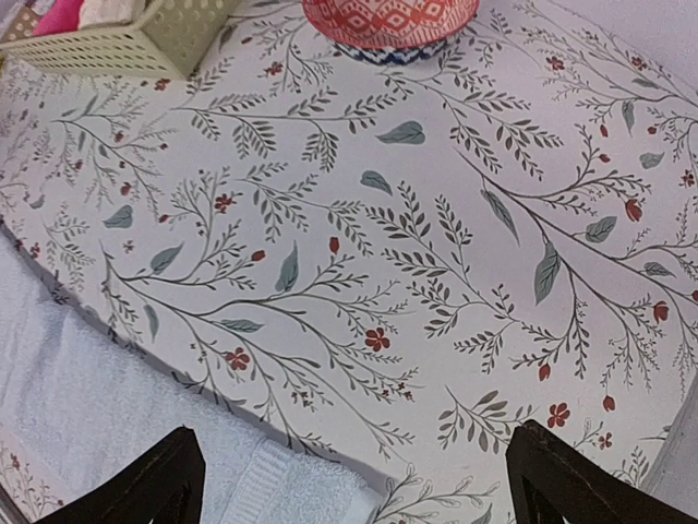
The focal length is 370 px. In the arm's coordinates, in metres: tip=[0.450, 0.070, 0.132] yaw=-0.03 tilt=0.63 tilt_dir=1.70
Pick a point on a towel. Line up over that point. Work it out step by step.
Towel: pixel (85, 404)
Spot straight below the gripper: (378, 383)
Gap right in the image: about -0.236 m
Gap up in the image: about -0.035 m
Image right, in the arm's axes = (cos(yaw), sin(yaw)) = (cos(-0.03), sin(-0.03)) = (1.000, -0.030)
Image up, in the arm's axes = (-sin(yaw), cos(yaw)) = (0.030, 1.000)
Move = gap right * image right + gap up * image up = -0.236 * (1.000, -0.030) + (-0.035) * (0.030, 1.000) = (-0.237, -0.028) m
Goal = tip + move = (0.450, 0.070) + (-0.237, -0.028) = (0.213, 0.042) m
Length of the move = sqrt((-0.237)^2 + (-0.028)^2) = 0.239 m
Lined up before moving (within 0.02 m)? 0.239 >= 0.02, so no
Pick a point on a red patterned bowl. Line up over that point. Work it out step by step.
Red patterned bowl: pixel (364, 24)
Spot straight below the gripper: (378, 383)
Gap right in the image: about 0.001 m
Gap up in the image: about 0.254 m
Image right, in the arm's axes = (cos(yaw), sin(yaw)) = (cos(-0.03), sin(-0.03)) = (1.000, -0.030)
Image up, in the arm's axes = (-sin(yaw), cos(yaw)) = (0.030, 1.000)
Move = gap right * image right + gap up * image up = 0.001 * (1.000, -0.030) + 0.254 * (0.030, 1.000) = (0.009, 0.254) m
Goal = tip + move = (0.450, 0.070) + (0.009, 0.254) = (0.459, 0.324) m
Length of the move = sqrt(0.009^2 + 0.254^2) = 0.254 m
Lined up before moving (within 0.02 m)? 0.254 >= 0.02, so no
